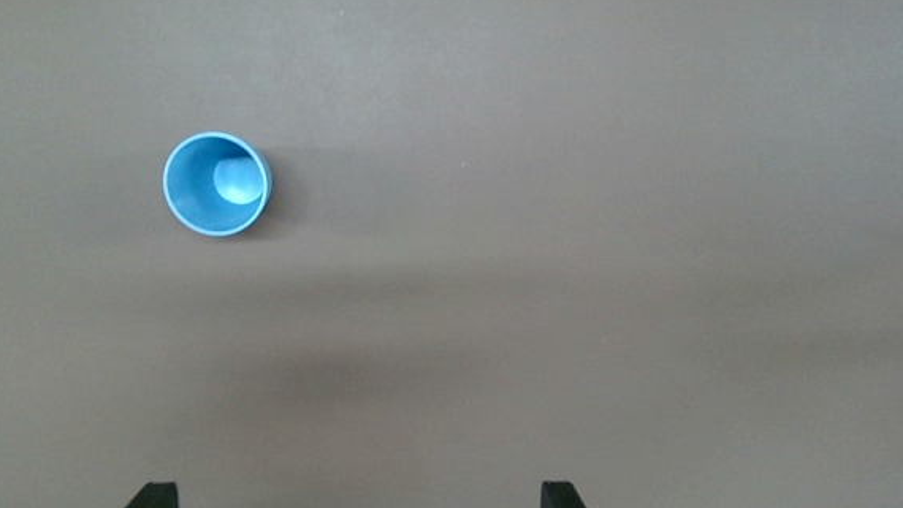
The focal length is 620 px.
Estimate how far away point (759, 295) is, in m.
0.630
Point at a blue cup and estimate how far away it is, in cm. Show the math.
Pixel: (217, 181)
Edge pixels: (179, 145), (254, 220)
Apparent span = √((254 − 179)² + (220 − 145)²) = 106 px
True span ≈ 8.7 cm
Distance from the camera = focal length × true span / apparent span = 620 × 8.7 / 106 = 50.9 cm
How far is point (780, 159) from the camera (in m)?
0.599
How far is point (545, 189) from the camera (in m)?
0.589
